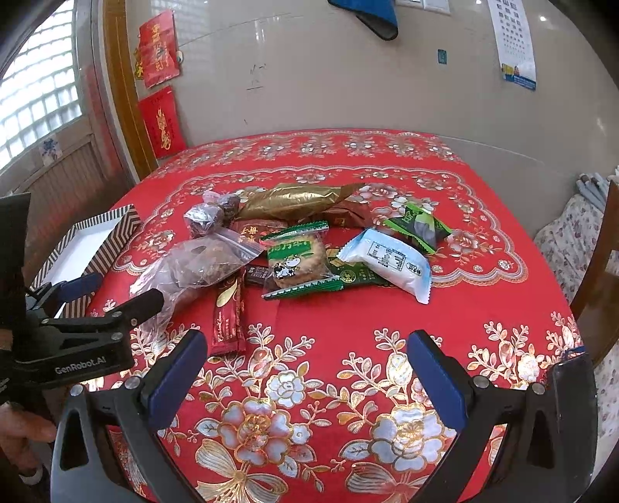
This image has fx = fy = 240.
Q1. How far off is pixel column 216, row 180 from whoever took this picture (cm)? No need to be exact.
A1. 41cm

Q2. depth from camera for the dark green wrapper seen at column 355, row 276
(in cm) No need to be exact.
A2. 20cm

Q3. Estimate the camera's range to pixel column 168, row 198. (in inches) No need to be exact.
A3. 15in

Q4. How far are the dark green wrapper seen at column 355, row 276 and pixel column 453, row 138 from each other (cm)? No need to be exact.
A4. 66cm

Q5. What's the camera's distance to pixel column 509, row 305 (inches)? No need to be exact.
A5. 6in

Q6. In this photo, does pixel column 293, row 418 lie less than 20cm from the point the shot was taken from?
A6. yes

